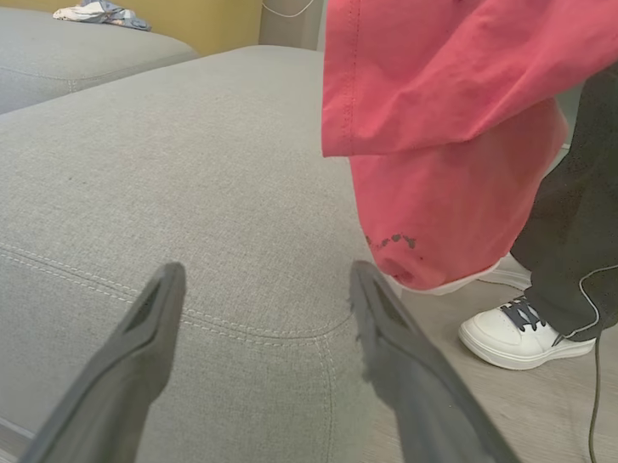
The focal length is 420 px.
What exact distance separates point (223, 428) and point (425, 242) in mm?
205

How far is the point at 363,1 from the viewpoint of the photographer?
0.657 ft

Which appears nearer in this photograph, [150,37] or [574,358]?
[574,358]

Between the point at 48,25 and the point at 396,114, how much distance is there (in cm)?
111.3

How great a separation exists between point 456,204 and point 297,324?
14.2 cm

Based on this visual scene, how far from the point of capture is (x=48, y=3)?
1265 millimetres

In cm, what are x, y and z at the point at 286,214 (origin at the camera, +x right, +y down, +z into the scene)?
(-2.1, -1.6, 38.1)

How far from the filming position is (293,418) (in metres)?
0.31

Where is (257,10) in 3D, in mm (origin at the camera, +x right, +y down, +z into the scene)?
(-173, -733, 1355)

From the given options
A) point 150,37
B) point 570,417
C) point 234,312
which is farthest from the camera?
point 150,37

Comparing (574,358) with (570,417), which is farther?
(574,358)

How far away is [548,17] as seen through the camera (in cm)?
18.6

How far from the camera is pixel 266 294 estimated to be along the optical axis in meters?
0.31

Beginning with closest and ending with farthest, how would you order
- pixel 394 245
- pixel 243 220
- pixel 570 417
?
1. pixel 394 245
2. pixel 243 220
3. pixel 570 417

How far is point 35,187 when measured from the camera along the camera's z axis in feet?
1.16

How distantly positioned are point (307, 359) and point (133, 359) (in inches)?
9.04

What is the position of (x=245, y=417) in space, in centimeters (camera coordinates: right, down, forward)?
(-4.7, 13.6, 30.4)

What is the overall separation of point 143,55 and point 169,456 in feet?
2.88

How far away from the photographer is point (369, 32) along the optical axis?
0.20 m

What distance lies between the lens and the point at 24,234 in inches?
12.58

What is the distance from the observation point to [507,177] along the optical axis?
0.22m

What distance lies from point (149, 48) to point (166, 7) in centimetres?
33.7

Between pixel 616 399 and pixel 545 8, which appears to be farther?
pixel 616 399
